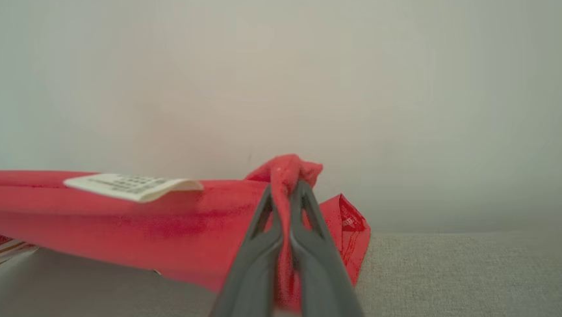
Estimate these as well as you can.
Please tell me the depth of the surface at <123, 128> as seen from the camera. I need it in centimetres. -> Approximately 47.4 centimetres
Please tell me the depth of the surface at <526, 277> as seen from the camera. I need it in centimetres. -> Approximately 20.5 centimetres
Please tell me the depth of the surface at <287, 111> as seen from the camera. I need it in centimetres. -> Approximately 40.0 centimetres
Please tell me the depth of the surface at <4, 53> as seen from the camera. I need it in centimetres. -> Approximately 45.5 centimetres
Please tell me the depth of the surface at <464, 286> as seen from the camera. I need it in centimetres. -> Approximately 21.0 centimetres
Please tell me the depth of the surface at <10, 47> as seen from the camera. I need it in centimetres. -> Approximately 44.8 centimetres
